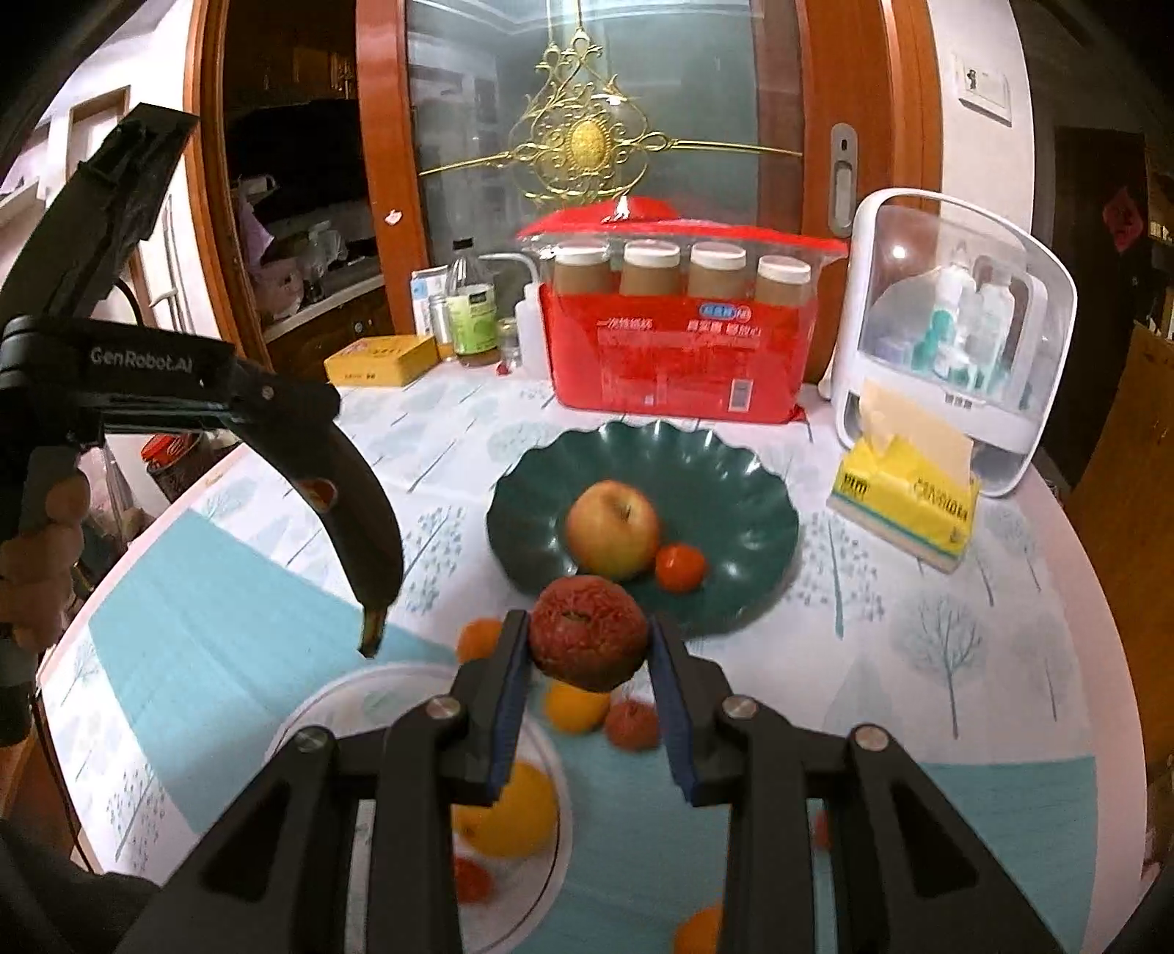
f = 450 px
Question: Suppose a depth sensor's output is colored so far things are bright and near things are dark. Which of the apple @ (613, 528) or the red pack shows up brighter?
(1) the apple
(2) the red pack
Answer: (2) the red pack

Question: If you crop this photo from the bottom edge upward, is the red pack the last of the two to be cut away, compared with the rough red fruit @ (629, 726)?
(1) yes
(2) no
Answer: (1) yes

